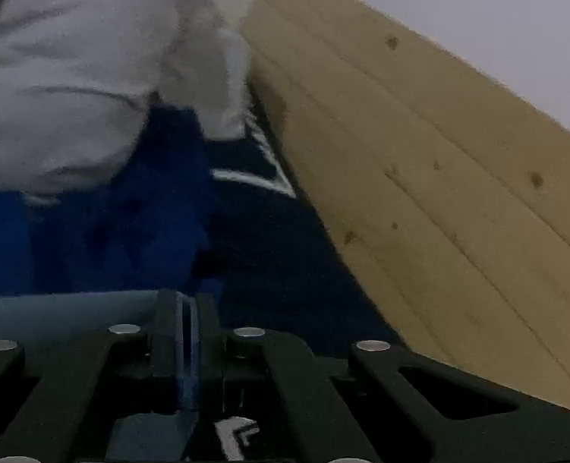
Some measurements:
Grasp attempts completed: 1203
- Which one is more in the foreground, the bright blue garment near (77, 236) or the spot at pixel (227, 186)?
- the bright blue garment near (77, 236)
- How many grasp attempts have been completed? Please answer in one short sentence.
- A total of 1203 grasp attempts have been completed.
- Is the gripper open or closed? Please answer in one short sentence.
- The gripper appears to be closed.
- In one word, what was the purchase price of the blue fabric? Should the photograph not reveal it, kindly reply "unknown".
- Unknown
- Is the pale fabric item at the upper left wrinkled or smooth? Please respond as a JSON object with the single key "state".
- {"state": "wrinkled"}
